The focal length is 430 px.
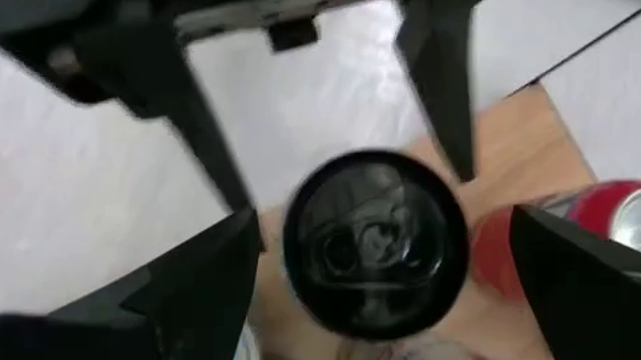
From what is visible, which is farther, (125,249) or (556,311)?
(125,249)

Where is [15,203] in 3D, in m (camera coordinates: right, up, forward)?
(-0.204, -0.016, 0.299)

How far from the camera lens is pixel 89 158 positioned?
308mm

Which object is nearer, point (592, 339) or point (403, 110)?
point (592, 339)

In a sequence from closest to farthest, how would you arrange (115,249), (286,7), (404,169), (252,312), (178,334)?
(178,334) < (404,169) < (286,7) < (252,312) < (115,249)

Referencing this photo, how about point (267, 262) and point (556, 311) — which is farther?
point (267, 262)

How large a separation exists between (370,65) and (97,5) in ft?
0.800

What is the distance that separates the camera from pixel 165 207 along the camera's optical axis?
30.8 centimetres

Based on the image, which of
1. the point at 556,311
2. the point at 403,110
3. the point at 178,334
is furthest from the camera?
the point at 403,110

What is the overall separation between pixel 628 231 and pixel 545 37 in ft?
0.855

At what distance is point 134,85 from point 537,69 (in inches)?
13.31

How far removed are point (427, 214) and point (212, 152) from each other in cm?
6.9

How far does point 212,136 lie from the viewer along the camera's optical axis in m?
0.138

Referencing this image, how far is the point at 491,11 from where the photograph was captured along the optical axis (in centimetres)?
36.6

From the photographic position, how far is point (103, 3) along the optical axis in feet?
0.426

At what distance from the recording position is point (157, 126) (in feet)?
1.039

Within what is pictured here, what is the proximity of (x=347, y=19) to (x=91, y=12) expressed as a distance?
0.831 feet

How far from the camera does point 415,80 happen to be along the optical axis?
162 millimetres

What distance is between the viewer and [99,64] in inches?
5.19

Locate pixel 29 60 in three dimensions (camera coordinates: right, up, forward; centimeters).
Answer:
(-8.9, 3.7, 13.4)

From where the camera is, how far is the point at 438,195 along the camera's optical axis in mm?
127

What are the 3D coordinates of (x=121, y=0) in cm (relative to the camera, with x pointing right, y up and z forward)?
(-6.1, 5.5, 13.3)

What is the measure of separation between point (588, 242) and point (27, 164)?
1.103 ft
